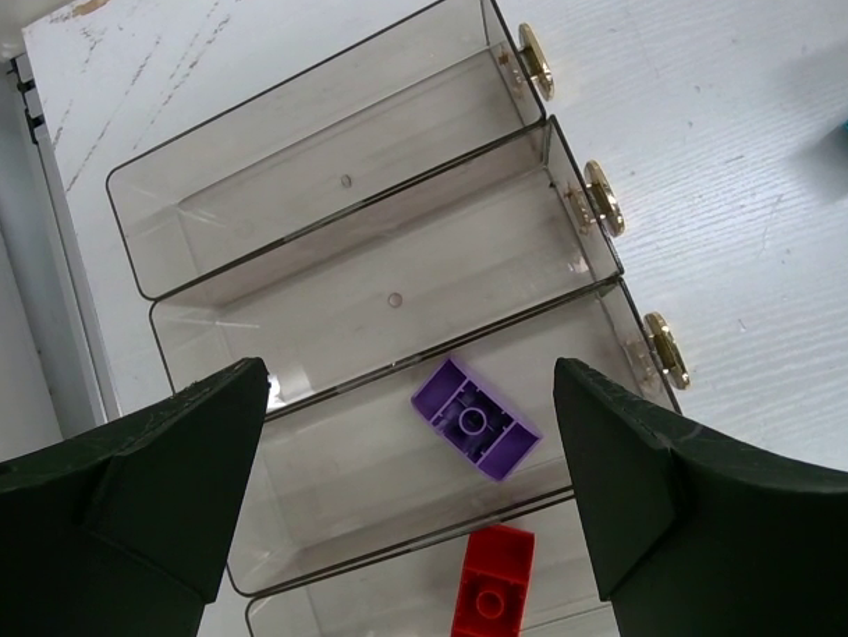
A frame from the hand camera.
fingertip plane to the purple lego at pixel (476, 418) - 0.047 metres
the red lego at pixel (490, 584) left/right of gripper - right
